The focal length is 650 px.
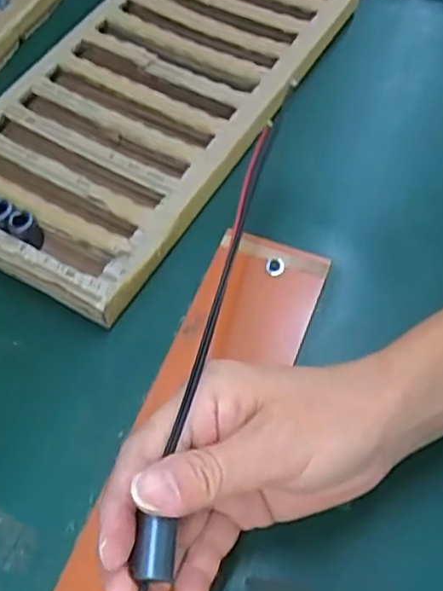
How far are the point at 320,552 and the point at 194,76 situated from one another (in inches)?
13.61

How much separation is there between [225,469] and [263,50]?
14.52 inches

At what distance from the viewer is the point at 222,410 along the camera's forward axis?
0.897 feet

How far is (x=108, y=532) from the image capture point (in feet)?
0.794

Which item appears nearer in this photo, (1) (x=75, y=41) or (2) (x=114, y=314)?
(2) (x=114, y=314)

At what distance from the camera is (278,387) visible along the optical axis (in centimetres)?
28.0

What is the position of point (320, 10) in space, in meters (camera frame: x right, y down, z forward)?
(0.080, -0.231, 0.538)

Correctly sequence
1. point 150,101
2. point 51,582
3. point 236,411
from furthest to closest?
point 150,101 → point 51,582 → point 236,411

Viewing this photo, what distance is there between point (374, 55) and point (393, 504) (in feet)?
1.243

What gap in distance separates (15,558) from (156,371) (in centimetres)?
13.0

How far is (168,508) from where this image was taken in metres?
0.247

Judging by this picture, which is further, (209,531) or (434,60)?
(434,60)

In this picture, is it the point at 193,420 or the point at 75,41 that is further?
the point at 75,41

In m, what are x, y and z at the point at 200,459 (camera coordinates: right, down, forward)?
(-0.009, 0.066, 0.263)

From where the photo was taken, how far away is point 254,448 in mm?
262

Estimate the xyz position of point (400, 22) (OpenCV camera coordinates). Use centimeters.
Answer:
(15.5, -23.6, 57.6)

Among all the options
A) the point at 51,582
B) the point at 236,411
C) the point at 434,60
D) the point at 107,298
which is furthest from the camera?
the point at 434,60

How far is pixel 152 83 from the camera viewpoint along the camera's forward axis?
1.617 feet

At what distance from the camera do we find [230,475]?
0.259m

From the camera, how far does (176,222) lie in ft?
1.384

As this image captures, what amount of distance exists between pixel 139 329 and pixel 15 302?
85 mm

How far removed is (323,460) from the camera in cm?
26.7

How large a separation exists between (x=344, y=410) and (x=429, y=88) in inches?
14.54
